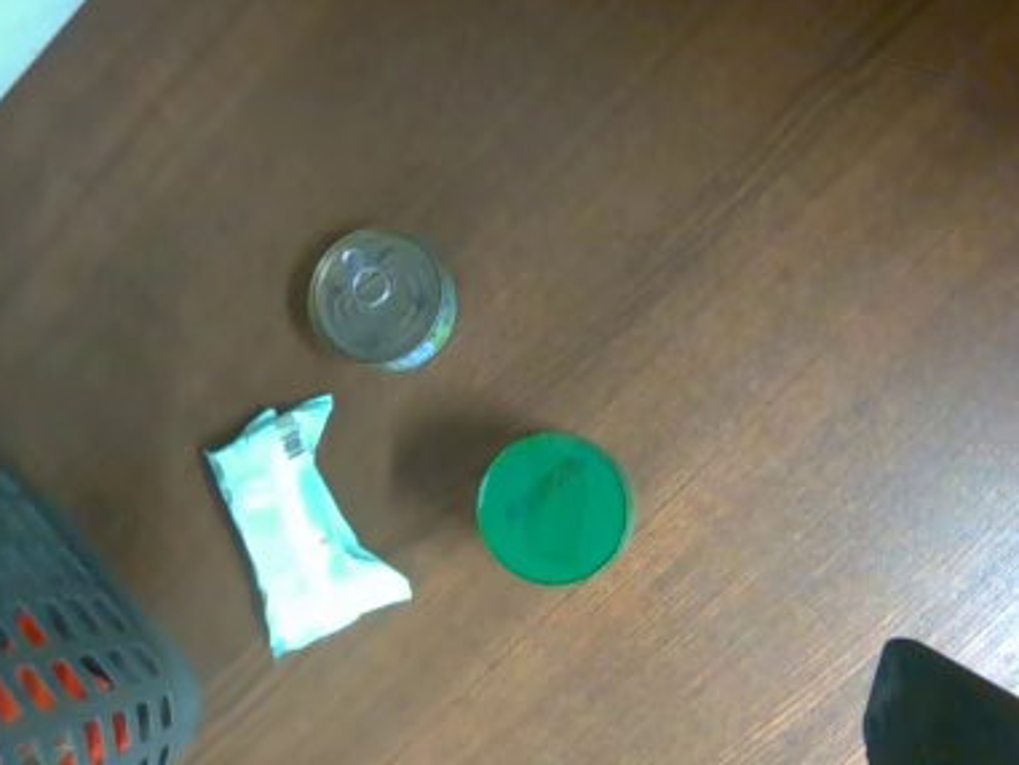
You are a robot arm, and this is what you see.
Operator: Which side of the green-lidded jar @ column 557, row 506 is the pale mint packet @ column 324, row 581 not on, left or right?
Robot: Right.
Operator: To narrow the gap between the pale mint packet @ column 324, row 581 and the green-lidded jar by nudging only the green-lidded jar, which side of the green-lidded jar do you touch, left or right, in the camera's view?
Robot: Right.
